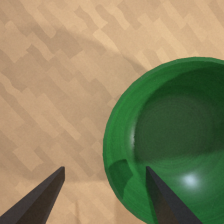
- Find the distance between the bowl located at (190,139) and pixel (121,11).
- Approx. 15.4 centimeters.
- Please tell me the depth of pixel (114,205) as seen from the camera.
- Approx. 19.4 centimeters.
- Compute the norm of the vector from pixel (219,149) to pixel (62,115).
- Approx. 17.0 centimeters.
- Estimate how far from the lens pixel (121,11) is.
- Approx. 16.9 centimeters.
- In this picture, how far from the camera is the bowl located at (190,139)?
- Approx. 18.0 centimeters.
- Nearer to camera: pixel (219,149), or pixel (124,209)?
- Pixel (219,149).
